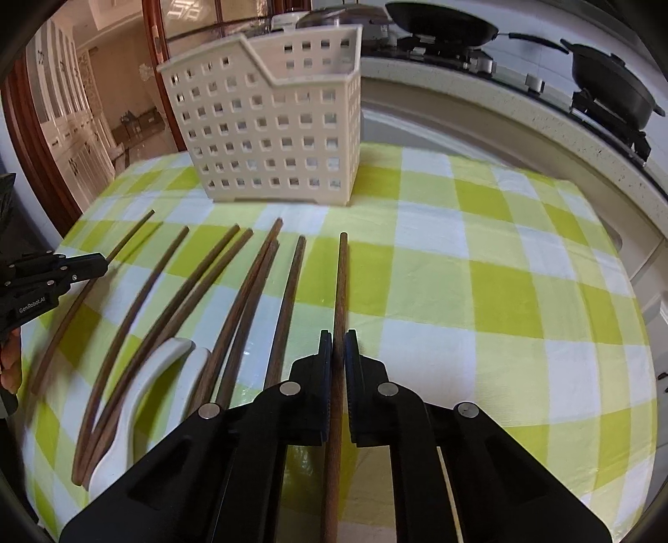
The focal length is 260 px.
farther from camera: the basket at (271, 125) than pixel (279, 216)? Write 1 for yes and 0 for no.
0
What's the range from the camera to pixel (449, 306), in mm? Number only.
149
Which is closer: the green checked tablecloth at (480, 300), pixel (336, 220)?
green checked tablecloth at (480, 300)
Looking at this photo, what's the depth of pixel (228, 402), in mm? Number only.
119
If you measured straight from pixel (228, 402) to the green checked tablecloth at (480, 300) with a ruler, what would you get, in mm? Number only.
165
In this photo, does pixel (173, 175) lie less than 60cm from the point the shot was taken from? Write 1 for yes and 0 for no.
1
